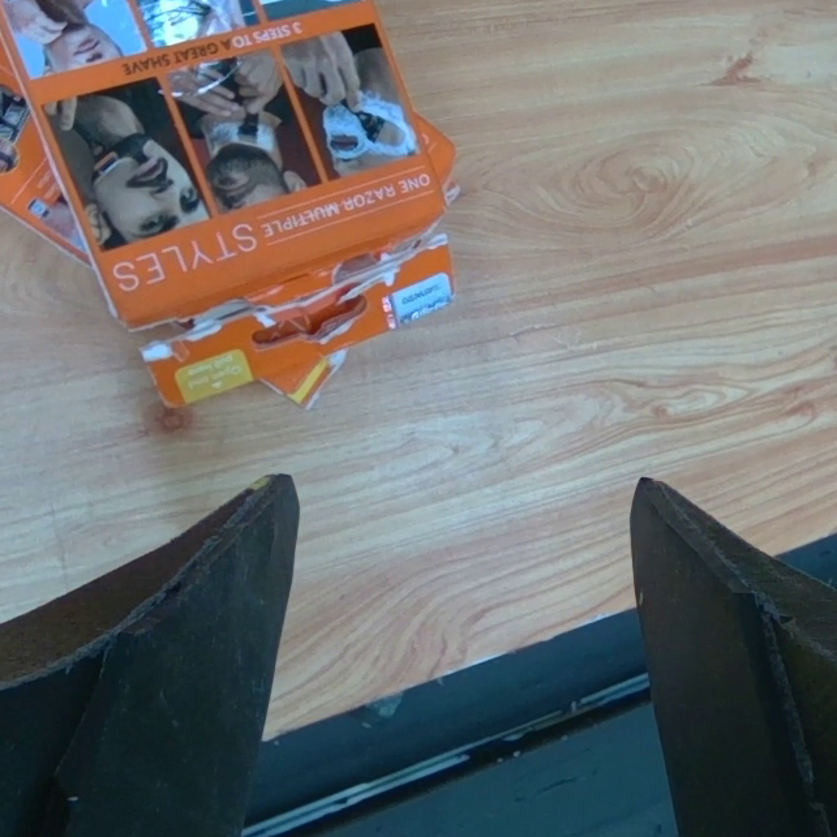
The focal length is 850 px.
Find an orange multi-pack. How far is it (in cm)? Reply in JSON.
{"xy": [192, 38], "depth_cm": 22.7}
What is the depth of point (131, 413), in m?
0.273
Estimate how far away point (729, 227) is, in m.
0.349
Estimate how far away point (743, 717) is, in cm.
8.8
